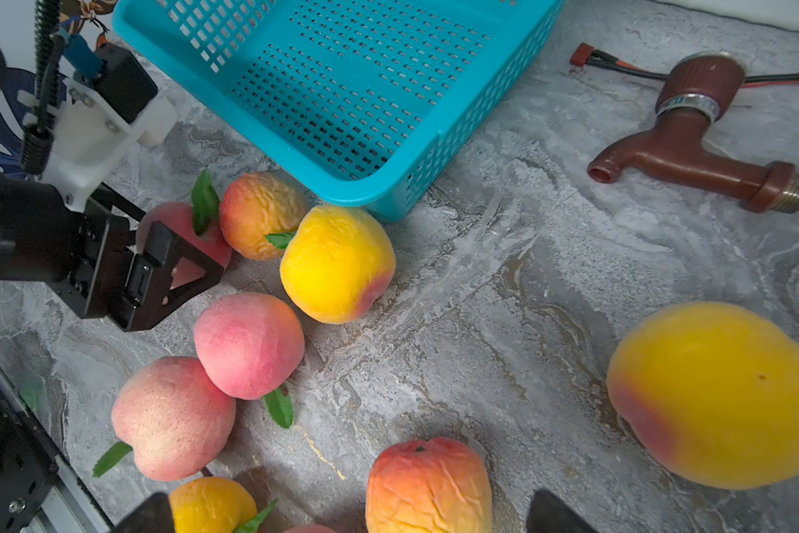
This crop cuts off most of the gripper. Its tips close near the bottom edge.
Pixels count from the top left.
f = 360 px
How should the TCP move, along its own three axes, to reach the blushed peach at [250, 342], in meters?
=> left by 0.069 m, down by 0.036 m and forward by 0.137 m
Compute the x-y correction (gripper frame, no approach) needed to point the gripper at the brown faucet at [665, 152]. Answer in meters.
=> right by 0.196 m and up by 0.068 m
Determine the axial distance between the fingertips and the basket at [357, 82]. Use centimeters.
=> 34.3 cm
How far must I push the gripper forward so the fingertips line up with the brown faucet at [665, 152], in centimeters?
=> 18.5 cm
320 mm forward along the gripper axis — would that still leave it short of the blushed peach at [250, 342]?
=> no
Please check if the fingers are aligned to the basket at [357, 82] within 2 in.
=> no
